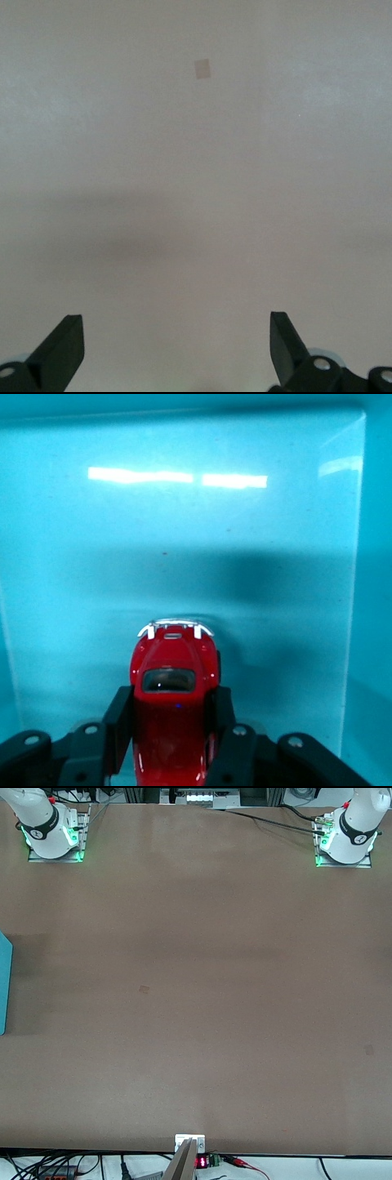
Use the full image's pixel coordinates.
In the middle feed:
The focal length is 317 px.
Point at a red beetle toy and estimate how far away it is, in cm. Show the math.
Position in the image: (171, 675)
Opposite edges: (134, 702), (208, 702)
Apparent size = 208 - 134 = 74 px
Real size ≈ 3.2 cm
Distance from the camera = focal length * real size / apparent size = 317 * 3.2 / 74 = 13.7 cm
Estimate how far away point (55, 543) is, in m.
0.188
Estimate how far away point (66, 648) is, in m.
0.202
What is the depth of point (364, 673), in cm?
17.3
